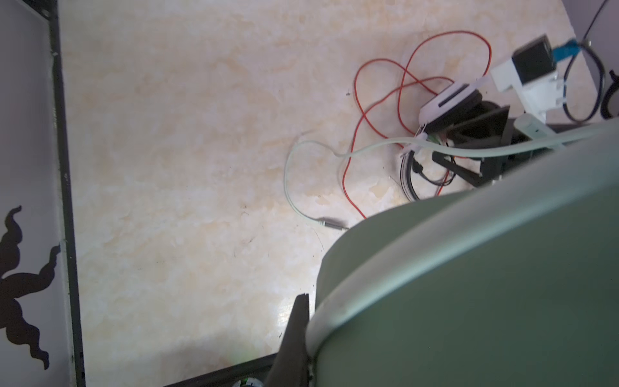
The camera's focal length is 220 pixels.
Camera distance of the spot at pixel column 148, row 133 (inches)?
Approx. 16.0 inches.
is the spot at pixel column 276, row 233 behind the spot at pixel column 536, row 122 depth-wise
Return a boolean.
True
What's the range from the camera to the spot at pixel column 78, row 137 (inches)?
Approx. 15.6 inches.
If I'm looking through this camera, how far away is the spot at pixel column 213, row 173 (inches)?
Approx. 15.9 inches.
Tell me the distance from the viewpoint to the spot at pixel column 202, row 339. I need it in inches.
Approx. 14.4 inches.
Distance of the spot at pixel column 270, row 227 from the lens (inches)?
Approx. 15.7 inches.
